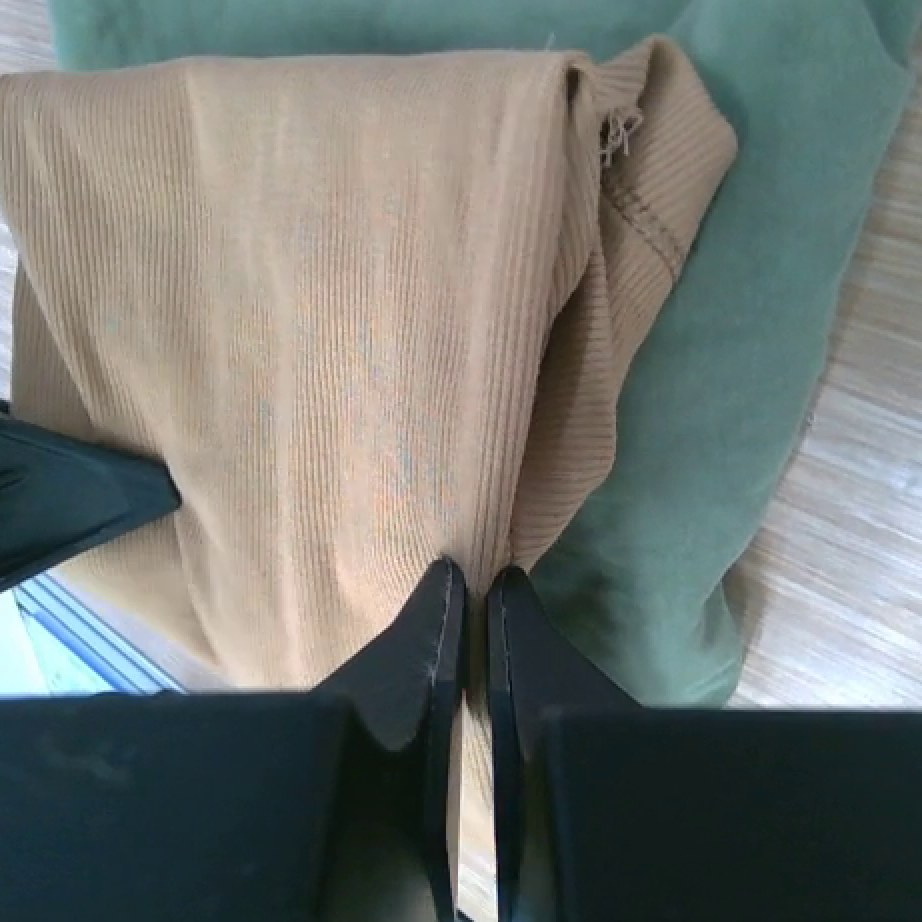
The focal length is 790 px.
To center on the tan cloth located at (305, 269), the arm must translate left.
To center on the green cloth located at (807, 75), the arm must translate right.
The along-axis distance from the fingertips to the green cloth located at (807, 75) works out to 6.0 cm.
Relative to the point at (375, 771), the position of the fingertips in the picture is higher.
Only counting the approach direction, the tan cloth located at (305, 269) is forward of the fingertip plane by 4.5 cm.
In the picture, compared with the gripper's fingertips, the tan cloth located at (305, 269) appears higher.
